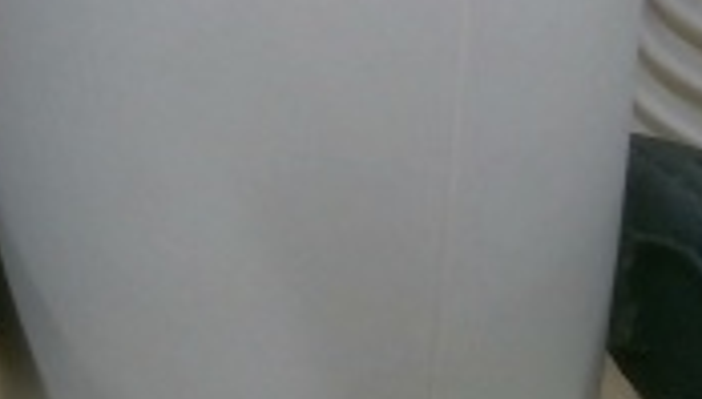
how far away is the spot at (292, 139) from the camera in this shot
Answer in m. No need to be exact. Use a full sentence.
In this image, the depth of the spot at (292, 139) is roughly 0.06 m.

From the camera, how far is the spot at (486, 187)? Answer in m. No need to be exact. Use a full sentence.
Relative to the camera, the spot at (486, 187) sits at a depth of 0.07 m.

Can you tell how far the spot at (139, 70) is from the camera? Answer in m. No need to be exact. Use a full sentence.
Relative to the camera, the spot at (139, 70) sits at a depth of 0.06 m.

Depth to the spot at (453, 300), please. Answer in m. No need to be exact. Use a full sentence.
The spot at (453, 300) lies at roughly 0.07 m from the camera.

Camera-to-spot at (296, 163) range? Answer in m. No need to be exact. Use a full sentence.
The spot at (296, 163) is at a depth of 0.06 m.

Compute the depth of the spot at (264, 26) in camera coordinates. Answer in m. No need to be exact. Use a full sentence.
The camera sees the spot at (264, 26) at a depth of 0.06 m.

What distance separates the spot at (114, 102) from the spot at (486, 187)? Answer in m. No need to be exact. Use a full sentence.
The straight-line distance between the spot at (114, 102) and the spot at (486, 187) is 0.03 m.

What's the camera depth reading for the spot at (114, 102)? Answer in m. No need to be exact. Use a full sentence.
The distance between the lens and the spot at (114, 102) is 0.06 m.

